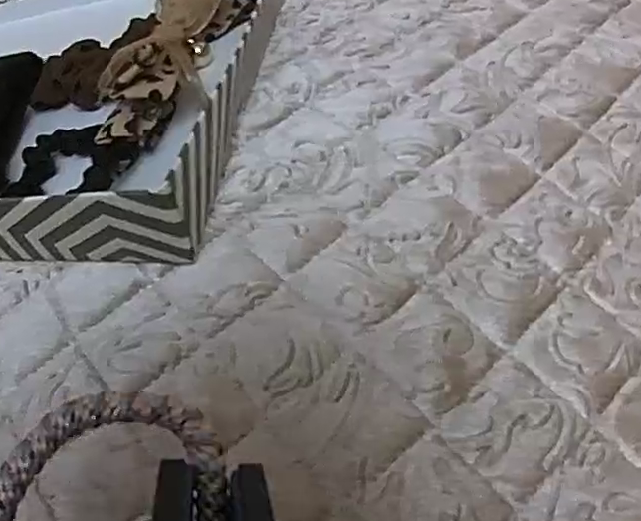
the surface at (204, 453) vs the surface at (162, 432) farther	The surface at (162, 432)
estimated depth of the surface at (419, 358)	17 cm
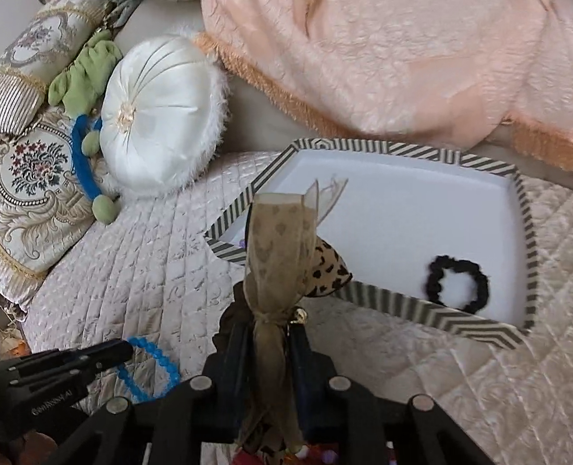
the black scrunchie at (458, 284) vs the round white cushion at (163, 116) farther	The round white cushion
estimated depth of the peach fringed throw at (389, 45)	30 cm
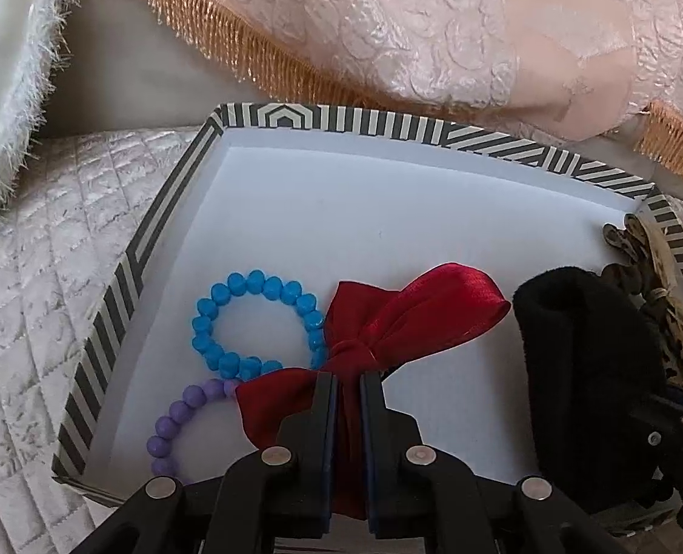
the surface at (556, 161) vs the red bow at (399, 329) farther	The surface at (556, 161)
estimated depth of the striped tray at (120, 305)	14 cm
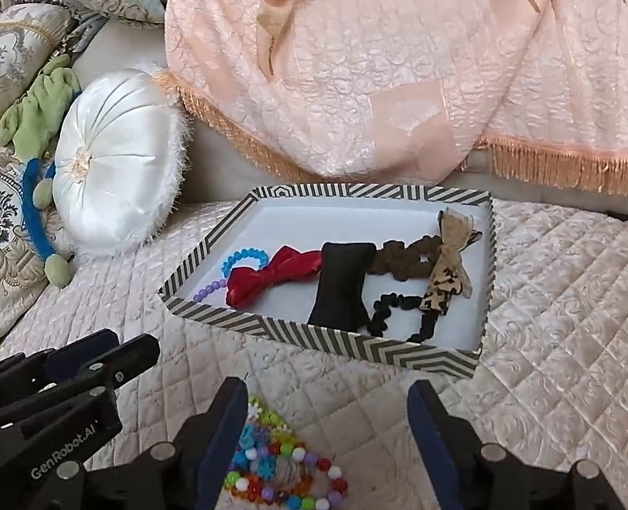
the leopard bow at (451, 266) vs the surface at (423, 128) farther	The surface at (423, 128)
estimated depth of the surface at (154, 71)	51 cm
